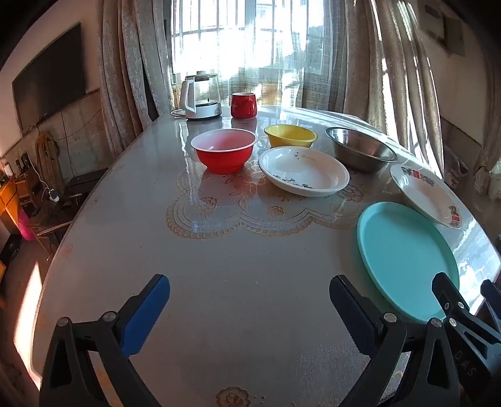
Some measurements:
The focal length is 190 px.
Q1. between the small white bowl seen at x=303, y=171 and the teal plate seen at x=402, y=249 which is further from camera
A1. small white bowl

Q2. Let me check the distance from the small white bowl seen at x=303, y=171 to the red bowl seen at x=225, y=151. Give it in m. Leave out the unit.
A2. 0.14

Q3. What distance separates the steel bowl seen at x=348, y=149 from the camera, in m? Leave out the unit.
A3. 0.30

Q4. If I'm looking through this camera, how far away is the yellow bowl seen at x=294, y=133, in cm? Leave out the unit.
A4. 40

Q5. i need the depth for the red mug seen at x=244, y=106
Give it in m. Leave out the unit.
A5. 0.53

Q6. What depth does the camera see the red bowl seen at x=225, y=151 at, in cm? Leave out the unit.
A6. 26

